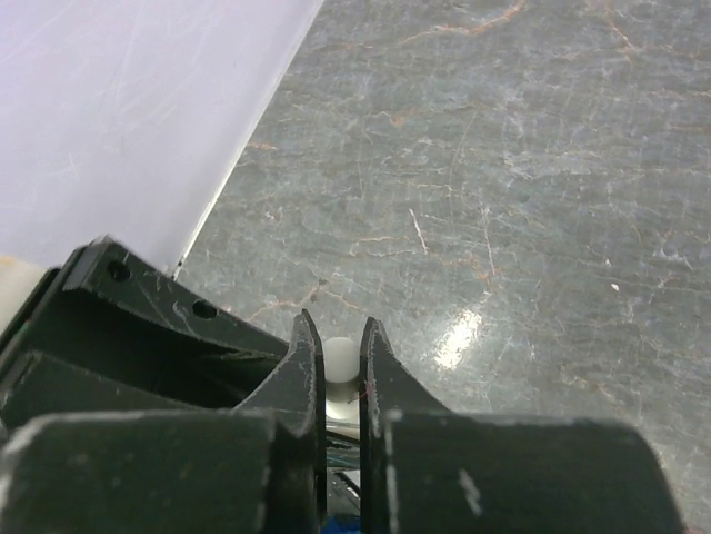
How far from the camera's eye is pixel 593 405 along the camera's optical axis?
433 millimetres

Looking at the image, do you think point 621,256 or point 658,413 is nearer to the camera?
point 658,413

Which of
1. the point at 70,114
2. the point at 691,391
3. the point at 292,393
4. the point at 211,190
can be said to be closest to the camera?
the point at 292,393

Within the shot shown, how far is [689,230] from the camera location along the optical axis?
426 millimetres

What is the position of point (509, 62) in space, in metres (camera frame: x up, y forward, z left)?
(0.264, 0.557, -0.201)

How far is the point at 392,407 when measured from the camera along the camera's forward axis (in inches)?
3.06

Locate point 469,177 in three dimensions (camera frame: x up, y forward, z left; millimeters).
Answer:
(114, 550, -147)

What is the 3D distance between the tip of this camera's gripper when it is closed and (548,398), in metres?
0.386

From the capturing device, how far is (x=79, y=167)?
646 mm

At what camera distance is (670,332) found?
0.416 metres

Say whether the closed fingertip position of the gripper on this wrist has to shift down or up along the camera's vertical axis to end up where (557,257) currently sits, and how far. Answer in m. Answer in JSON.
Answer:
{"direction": "up", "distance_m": 0.032}

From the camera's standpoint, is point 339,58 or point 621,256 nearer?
point 621,256

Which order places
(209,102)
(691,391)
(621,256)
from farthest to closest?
(209,102) → (621,256) → (691,391)

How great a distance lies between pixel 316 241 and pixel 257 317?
0.487 feet

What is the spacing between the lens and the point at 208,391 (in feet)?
0.607

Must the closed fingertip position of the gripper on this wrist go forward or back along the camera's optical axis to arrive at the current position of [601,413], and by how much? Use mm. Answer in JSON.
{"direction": "forward", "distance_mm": 279}

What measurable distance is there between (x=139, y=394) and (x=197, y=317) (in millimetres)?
34

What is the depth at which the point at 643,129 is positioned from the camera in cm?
46.5

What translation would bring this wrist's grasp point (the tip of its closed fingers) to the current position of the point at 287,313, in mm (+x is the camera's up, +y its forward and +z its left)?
(-46, 492, 96)

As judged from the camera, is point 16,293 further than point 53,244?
No

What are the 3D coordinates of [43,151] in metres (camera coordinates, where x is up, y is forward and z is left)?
(0.163, 0.604, 0.435)

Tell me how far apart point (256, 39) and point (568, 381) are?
2.382 feet

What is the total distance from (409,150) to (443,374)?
30.1cm

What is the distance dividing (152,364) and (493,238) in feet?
1.427

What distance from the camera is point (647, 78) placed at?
0.474 meters

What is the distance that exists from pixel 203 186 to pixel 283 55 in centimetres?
27.6

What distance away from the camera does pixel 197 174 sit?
79.5 cm
